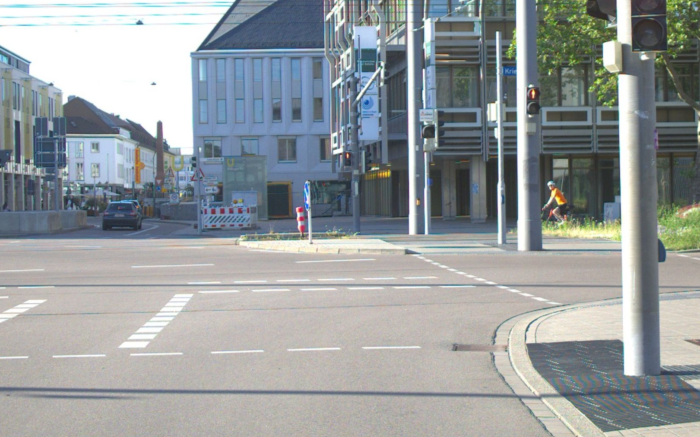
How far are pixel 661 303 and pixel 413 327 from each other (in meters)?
4.33

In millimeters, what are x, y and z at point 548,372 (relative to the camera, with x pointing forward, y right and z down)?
(12018, 1608, 1238)

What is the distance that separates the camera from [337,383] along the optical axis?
11.3m

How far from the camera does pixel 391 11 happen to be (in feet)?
219

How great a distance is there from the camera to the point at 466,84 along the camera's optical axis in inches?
2627

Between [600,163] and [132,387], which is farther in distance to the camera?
[600,163]

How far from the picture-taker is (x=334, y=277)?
23.5 meters

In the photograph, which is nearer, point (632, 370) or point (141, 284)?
point (632, 370)

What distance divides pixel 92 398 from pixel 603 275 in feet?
47.5

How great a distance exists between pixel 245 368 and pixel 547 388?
2.65 meters

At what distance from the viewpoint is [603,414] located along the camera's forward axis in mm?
9660

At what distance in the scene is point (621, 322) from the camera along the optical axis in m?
15.8

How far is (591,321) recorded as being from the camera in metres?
16.0

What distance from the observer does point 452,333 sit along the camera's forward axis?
1483 centimetres

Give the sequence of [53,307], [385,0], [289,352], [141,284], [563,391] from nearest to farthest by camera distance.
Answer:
[563,391]
[289,352]
[53,307]
[141,284]
[385,0]

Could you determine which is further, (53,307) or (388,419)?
(53,307)

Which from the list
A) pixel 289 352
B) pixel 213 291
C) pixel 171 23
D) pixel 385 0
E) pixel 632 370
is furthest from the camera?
pixel 385 0

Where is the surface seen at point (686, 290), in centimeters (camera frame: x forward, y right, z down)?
(2094, 476, 100)

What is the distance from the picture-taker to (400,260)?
2678cm

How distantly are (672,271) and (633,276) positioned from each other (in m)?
1.30

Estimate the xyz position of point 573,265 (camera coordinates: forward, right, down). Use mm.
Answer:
(25399, 3830, 805)

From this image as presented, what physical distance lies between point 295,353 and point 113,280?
422 inches

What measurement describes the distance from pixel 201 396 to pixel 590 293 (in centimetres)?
1076
